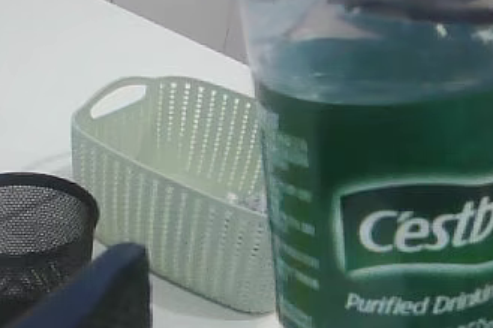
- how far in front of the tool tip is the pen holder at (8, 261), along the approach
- 22.0 cm
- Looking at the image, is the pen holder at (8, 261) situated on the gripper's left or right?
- Left
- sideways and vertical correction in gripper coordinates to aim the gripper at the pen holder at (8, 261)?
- 17.5 cm left, 13.9 cm down
